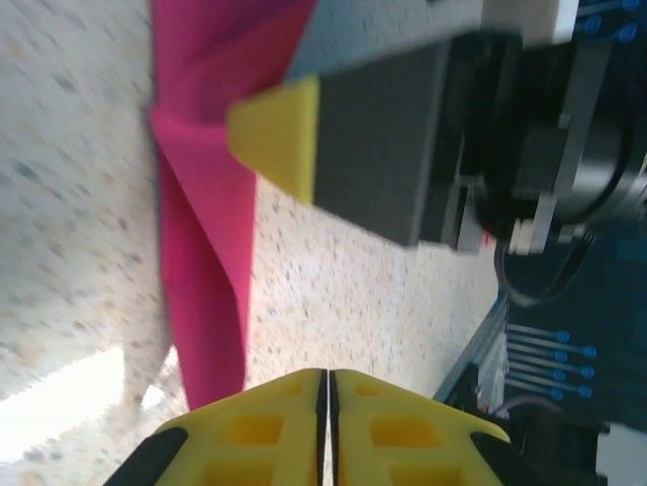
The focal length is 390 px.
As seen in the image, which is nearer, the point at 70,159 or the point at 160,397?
the point at 70,159

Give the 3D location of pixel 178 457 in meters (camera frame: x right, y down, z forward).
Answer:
(-0.020, 0.030, 0.055)

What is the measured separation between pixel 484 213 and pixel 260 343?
11.3 cm

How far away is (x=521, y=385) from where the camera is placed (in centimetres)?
70.2

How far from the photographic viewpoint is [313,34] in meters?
0.192

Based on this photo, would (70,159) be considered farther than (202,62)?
No

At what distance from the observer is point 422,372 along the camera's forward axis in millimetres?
363

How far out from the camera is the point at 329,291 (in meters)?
0.224

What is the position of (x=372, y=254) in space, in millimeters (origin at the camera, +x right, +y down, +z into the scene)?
(33, 8, 262)

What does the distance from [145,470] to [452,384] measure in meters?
0.458

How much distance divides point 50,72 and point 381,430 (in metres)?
0.120

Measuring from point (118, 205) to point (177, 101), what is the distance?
4.0 cm

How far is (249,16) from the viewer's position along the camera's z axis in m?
0.154

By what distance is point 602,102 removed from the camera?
12.9 centimetres

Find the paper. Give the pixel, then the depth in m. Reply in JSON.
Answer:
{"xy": [202, 294], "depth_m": 0.146}

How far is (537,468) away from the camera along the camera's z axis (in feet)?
1.141

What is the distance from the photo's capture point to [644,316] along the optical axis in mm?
576

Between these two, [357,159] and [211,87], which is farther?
[211,87]
